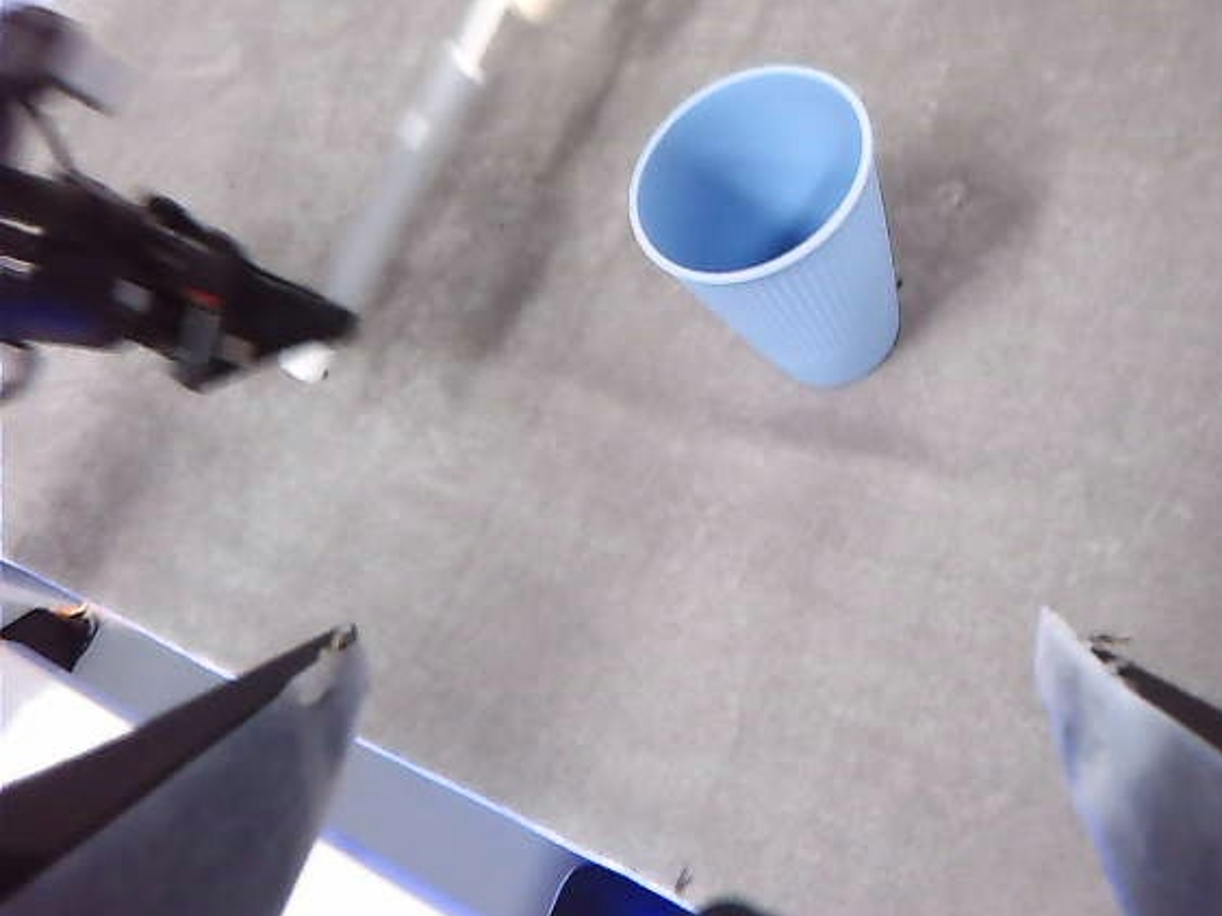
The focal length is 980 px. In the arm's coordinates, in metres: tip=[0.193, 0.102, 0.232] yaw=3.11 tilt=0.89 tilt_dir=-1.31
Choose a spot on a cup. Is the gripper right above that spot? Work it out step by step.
Cup: at (754, 205)
Spot straight below the gripper: (937, 835)
Error right in the picture ≈ -0.039 m
Error up in the picture ≈ 0.223 m
Picture right, in the arm's axes = (cos(yaw), sin(yaw)) = (cos(3.11), sin(3.11)) = (-1.000, 0.032)
Picture up, in the arm's axes = (-sin(yaw), cos(yaw)) = (-0.032, -1.000)
Move = error right * picture right + error up * picture up = -0.039 * (-1.000, 0.032) + 0.223 * (-0.032, -1.000) = (0.032, -0.224) m
Target = tip + move = (0.193, 0.102) + (0.032, -0.224) = (0.225, -0.122) m
Length of the move = sqrt(0.032^2 + (-0.224)^2) = 0.226 m
Lined up (within 0.02 m)? 0.226 >= 0.02, so no
